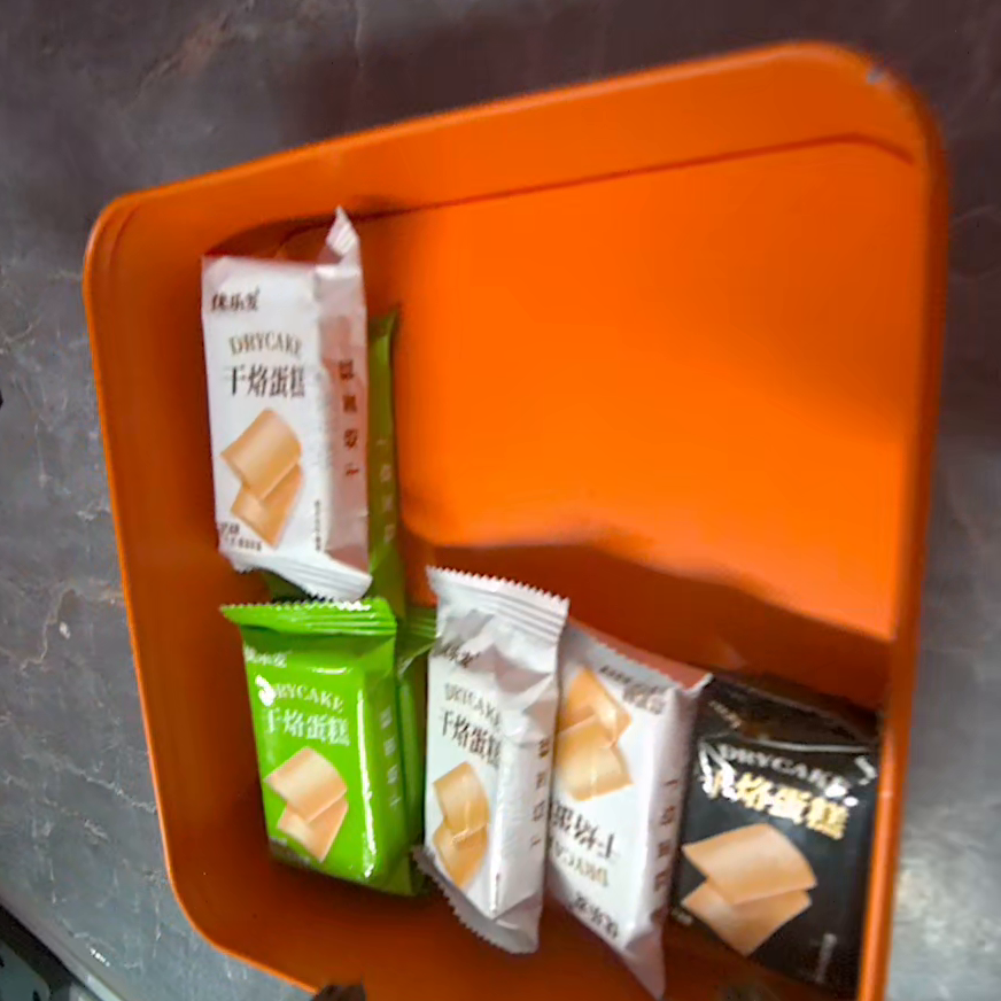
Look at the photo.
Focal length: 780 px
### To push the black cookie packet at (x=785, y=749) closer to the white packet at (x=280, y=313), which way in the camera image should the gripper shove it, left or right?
left

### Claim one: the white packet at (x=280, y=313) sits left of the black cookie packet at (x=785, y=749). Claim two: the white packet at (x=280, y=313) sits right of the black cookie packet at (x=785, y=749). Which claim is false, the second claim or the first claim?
the second claim

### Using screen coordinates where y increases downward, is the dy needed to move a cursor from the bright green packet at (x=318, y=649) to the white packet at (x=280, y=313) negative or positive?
negative

